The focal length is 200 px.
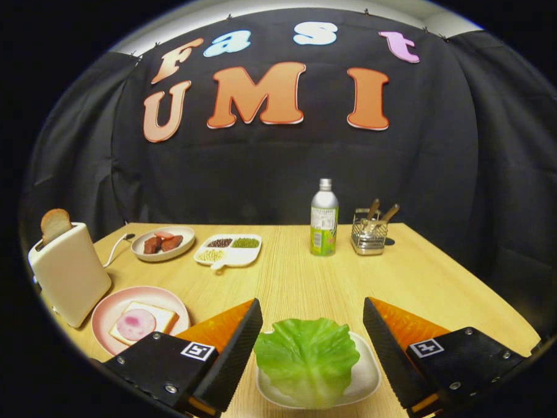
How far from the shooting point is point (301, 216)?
2.524ft

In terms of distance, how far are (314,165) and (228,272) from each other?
19.91 inches

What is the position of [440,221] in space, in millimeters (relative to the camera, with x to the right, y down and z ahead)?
(683, 51, 653)

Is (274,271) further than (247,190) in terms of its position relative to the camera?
No

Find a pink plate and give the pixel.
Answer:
(111, 311)

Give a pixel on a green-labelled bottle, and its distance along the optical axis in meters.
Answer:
[324, 219], 0.436 meters

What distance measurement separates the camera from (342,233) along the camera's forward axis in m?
0.611

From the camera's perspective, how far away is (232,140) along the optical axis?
71.6 cm

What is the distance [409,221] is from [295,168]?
1.771 ft

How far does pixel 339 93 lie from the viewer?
600 mm

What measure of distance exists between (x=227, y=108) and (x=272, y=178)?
1.224 ft

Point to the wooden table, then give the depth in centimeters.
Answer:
(295, 280), 38.0 centimeters

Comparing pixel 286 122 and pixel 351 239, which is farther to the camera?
pixel 286 122

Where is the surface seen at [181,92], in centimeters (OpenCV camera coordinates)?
(-46.5, -59.2, 66.9)

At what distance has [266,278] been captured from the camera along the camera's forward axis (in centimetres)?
39.2

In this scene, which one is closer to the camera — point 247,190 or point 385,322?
point 385,322

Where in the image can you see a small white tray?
(367, 378)

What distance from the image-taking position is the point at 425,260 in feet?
1.284

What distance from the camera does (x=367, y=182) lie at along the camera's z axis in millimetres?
695

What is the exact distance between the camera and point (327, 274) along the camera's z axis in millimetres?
391

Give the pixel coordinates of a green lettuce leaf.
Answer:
(307, 358)

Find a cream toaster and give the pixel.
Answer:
[70, 273]

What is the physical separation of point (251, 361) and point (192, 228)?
58.8 cm
